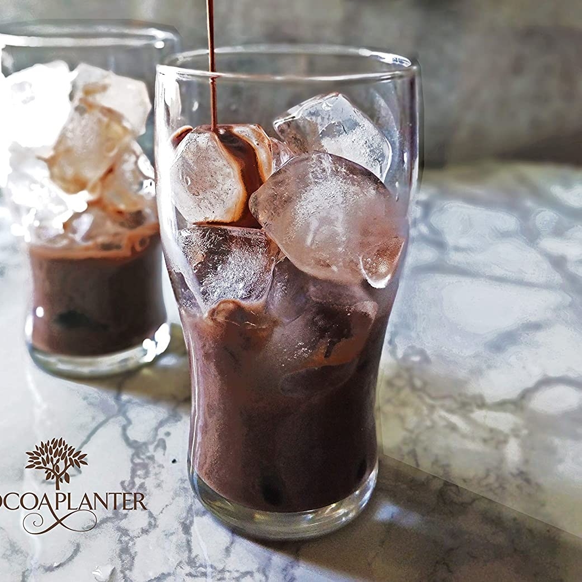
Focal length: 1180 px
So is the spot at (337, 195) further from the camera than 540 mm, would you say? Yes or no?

No.

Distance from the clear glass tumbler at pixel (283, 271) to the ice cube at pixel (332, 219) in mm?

Around 20 mm, point to point.

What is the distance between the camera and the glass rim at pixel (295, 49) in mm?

Close to 381 mm.

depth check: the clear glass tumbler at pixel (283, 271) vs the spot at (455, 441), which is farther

The spot at (455, 441).

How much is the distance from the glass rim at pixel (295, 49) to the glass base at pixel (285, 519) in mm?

The distance is about 146 mm.

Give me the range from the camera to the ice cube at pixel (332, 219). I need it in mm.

320 mm from the camera.

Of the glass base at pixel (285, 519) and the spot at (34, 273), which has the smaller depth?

The glass base at pixel (285, 519) sits closer.

